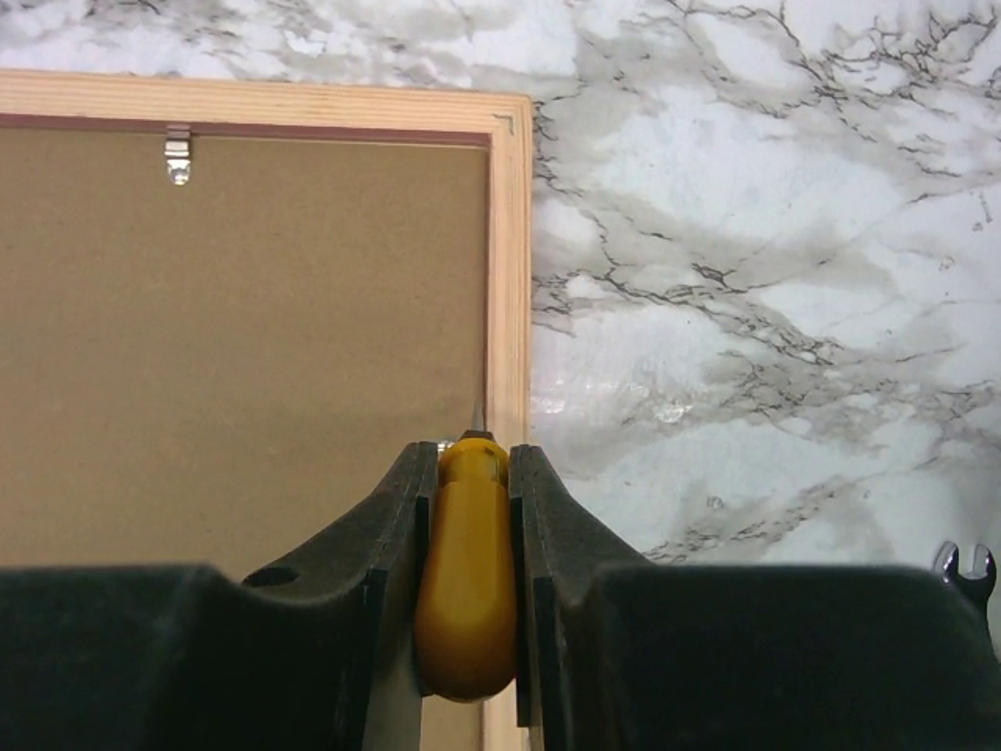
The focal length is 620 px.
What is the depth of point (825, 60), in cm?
25.3
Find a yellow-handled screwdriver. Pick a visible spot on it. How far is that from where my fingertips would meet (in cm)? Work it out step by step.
Where the fingertips would meet: at (479, 460), depth ~ 14.9 cm
Yellow-handled screwdriver: at (460, 538), depth ~ 9.0 cm
Forward = object depth - fingertip depth = 9.0 - 14.9 = -5.9 cm
Right of the fingertips ~ 0.0 cm
Down from the fingertips ~ 0.4 cm
Straight-line distance = sqrt(forward**2 + right**2 + down**2) = sqrt((-5.9)**2 + 0.0**2 + 0.4**2) = 5.9 cm
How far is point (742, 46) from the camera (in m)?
0.250
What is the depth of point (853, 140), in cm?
25.4
